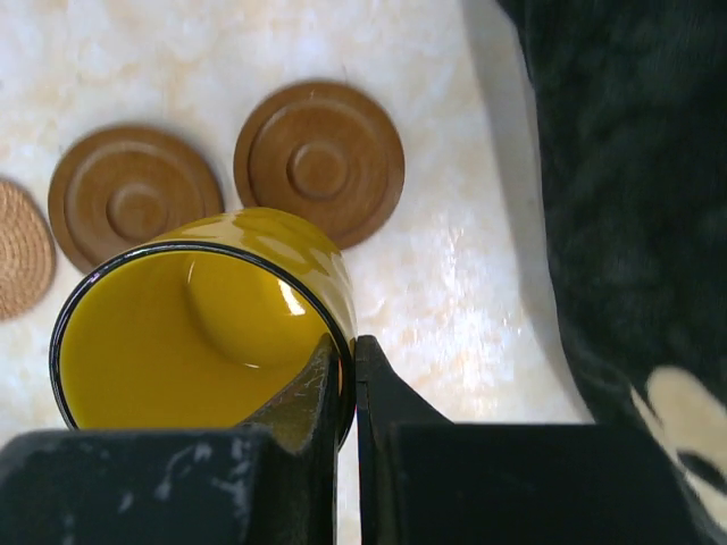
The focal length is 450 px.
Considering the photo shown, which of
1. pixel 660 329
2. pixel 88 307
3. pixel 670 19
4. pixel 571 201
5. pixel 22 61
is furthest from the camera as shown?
pixel 22 61

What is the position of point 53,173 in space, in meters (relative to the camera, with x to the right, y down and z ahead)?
(-0.194, -0.065, 0.276)

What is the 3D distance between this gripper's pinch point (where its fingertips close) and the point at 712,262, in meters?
0.135

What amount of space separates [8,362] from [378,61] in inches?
12.83

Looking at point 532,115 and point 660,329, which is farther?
point 532,115

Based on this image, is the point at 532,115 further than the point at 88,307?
Yes

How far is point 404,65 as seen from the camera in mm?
283

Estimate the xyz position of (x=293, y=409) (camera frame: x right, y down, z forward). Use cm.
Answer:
(-1.3, 2.5, 8.2)

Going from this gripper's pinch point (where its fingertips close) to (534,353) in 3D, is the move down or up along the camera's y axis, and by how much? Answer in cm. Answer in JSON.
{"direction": "down", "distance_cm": 3.5}

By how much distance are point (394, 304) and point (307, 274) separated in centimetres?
18.1

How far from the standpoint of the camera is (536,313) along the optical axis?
12.26 inches

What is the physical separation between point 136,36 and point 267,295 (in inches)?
8.10

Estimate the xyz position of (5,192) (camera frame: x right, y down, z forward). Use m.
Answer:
(-0.232, -0.054, 0.285)

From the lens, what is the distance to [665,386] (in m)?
0.207

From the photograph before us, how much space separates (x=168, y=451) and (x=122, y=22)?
327mm

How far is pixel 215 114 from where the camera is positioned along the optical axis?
0.285 meters

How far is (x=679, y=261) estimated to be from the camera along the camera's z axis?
0.174 metres

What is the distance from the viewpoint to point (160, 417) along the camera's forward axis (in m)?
0.155

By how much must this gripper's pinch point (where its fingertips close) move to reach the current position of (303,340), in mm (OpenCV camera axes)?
(-22, 8, 47)

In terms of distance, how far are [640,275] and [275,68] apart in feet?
0.782

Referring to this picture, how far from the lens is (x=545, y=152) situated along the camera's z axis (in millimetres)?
254

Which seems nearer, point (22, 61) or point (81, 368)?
point (81, 368)

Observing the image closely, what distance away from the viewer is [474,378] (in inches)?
12.53

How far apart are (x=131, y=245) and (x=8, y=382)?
0.138 metres

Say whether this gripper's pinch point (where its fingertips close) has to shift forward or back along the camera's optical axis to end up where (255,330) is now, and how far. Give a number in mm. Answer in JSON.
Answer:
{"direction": "forward", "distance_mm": 47}

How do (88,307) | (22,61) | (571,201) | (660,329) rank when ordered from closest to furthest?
(88,307)
(660,329)
(571,201)
(22,61)

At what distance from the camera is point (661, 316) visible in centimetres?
19.3
